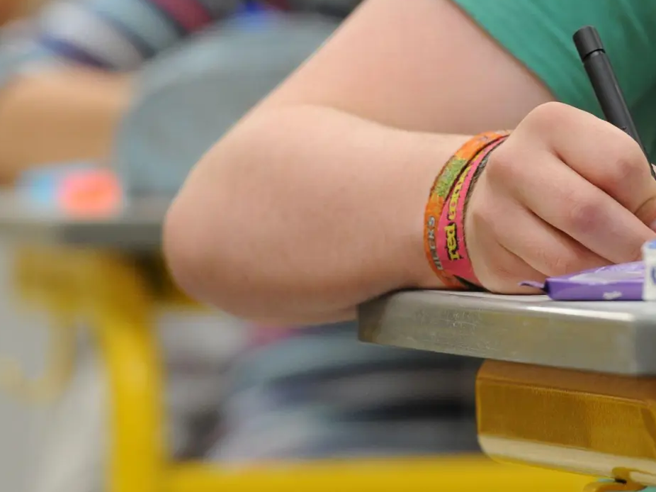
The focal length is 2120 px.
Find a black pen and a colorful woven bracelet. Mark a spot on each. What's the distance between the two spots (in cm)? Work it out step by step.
Black pen: pixel (607, 87), depth ≈ 108.1 cm
Colorful woven bracelet: pixel (443, 198), depth ≈ 106.2 cm
Difference in the image plane ≈ 10.1 cm
Depth difference = 108.1 − 106.2 = 1.9 cm
Total distance = √(difference in the image plane² + depth difference²) = √(10.1² + 1.9²) = 10.3 cm
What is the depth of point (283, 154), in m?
1.16
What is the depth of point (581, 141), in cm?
96.6
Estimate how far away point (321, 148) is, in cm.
114.4
